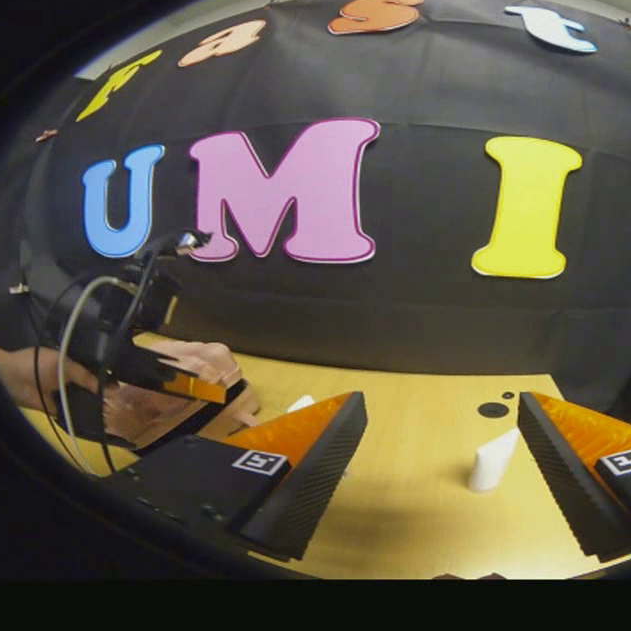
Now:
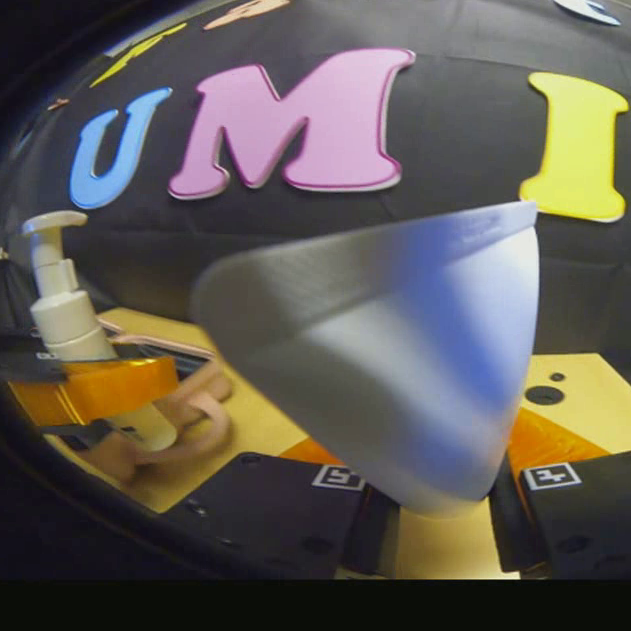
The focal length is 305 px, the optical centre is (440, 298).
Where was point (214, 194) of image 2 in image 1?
[229, 259]
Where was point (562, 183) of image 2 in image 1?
[508, 250]
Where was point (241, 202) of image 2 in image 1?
[251, 267]
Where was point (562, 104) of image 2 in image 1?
[514, 171]
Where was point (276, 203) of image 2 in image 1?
[280, 269]
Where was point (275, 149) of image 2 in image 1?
[273, 225]
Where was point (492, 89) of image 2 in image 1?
[452, 158]
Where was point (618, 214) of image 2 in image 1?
[558, 271]
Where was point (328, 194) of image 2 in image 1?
[320, 265]
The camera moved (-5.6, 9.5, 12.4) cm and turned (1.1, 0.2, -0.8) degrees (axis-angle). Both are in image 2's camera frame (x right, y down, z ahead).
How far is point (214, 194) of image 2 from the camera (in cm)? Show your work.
In image 1: (229, 259)
Lens distortion: too large to triangulate
Estimated depth ≈ 33.5 cm
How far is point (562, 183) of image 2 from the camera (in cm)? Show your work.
In image 1: (508, 250)
Lens distortion: too large to triangulate
Estimated depth ≈ 35.5 cm
